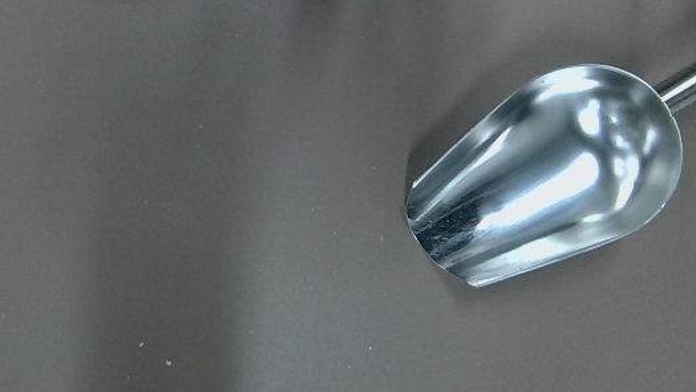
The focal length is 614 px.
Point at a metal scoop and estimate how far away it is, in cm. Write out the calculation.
Location: (550, 172)
Edge pixels: (409, 222), (676, 121)
Size in the image = √((676 − 409)² + (222 − 121)²) = 285 px
Real size ≈ 15.0 cm
Distance = focal length × real size / size in the image = 614 × 15.0 / 285 = 32.3 cm
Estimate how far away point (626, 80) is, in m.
0.323
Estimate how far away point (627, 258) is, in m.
0.364
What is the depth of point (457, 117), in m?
0.367
